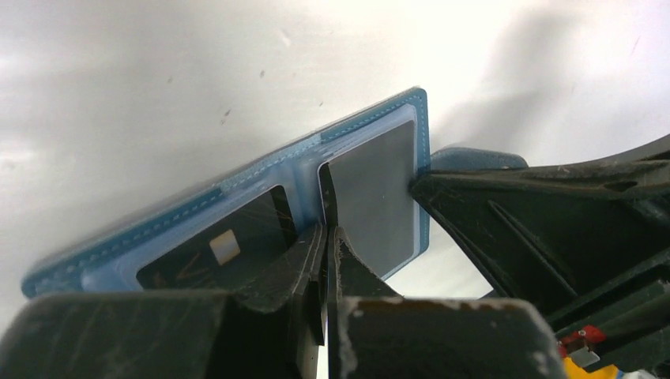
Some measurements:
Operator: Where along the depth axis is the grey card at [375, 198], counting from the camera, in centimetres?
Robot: Roughly 16.2 cm
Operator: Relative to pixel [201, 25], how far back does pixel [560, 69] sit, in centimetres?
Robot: Roughly 13.0 cm
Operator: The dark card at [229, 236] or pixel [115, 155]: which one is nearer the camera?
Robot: Pixel [115, 155]
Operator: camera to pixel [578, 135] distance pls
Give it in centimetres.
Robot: Roughly 29.0 cm
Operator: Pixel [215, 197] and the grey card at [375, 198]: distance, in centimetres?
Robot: Roughly 7.5 cm
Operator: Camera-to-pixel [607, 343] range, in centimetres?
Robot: Roughly 12.8 cm
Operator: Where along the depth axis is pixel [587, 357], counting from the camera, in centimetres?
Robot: Roughly 12.8 cm
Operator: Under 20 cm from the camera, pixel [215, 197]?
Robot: Yes
